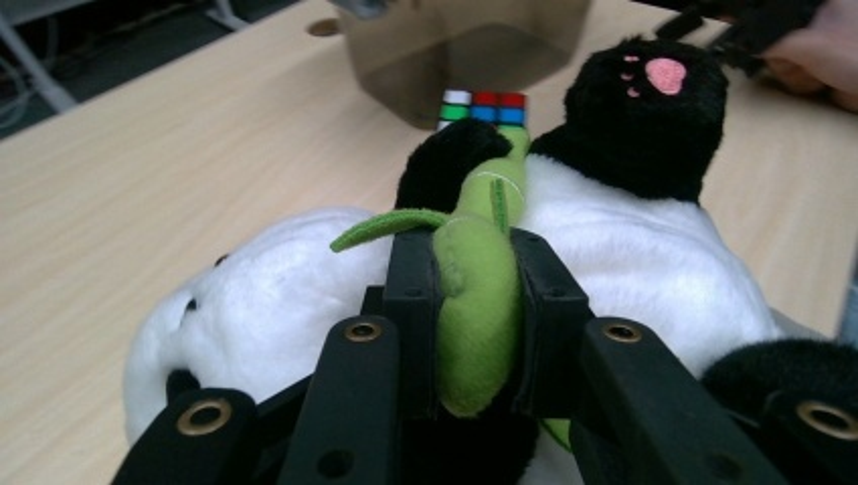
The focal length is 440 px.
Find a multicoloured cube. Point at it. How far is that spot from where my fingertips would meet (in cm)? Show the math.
Where the fingertips would meet: pixel (466, 271), depth ≈ 11.4 cm
Multicoloured cube: pixel (496, 108), depth ≈ 28.6 cm
Ahead = object depth − fingertip depth = 28.6 − 11.4 = 17.2 cm
Right of the fingertips ≈ 3.5 cm
Down from the fingertips ≈ -9.5 cm
Total distance = √(ahead² + right² + down²) = √(17.2² + 3.5² + (-9.5)²) = 20.0 cm
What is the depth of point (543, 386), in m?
0.08
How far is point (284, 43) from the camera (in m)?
0.49
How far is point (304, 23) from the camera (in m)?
0.52
